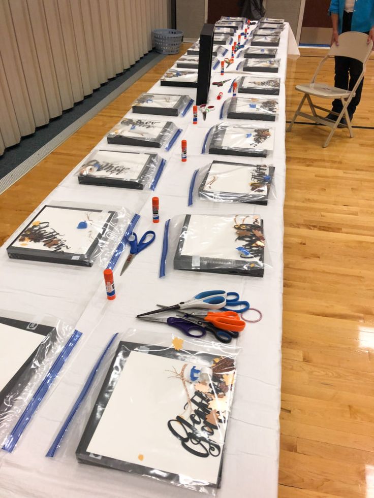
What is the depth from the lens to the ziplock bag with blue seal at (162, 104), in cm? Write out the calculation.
Edge pixels: (133, 103), (191, 106)
Real size across the view ≈ 31.3 cm
Size in the image = √((191 − 133)² + (106 − 103)²) = 58 px
Focal length ≈ 380 px
Depth = focal length × real size / size in the image = 380 × 31.3 / 58 = 205.1 cm
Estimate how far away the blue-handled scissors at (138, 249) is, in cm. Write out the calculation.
Edge pixels: (155, 236), (120, 274)
Real size across the view ≈ 15.3 cm
Size in the image = √((155 − 120)² + (274 − 236)²) = 52 px
Depth = focal length × real size / size in the image = 380 × 15.3 / 52 = 111.8 cm
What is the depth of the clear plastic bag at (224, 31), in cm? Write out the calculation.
Edge pixels: (214, 29), (236, 31)
Real size across the view ≈ 21.3 cm
Size in the image = √((236 − 214)² + (31 − 29)²) = 22 px
Depth = focal length × real size / size in the image = 380 × 21.3 / 22 = 367.9 cm
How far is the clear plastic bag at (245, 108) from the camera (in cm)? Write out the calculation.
Edge pixels: (221, 106), (278, 109)
Real size across the view ≈ 29.7 cm
Size in the image = √((278 − 221)² + (109 − 106)²) = 57 px
Depth = focal length × real size / size in the image = 380 × 29.7 / 57 = 198.0 cm
